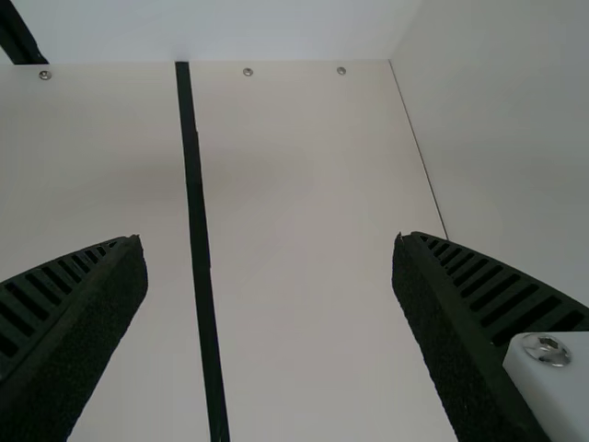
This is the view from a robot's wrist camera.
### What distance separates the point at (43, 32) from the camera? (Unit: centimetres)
42.1

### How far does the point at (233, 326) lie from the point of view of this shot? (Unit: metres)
0.386

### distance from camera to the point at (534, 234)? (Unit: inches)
13.9

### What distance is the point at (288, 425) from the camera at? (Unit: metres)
0.362

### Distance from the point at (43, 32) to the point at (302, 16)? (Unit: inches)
12.2

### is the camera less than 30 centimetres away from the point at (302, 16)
no

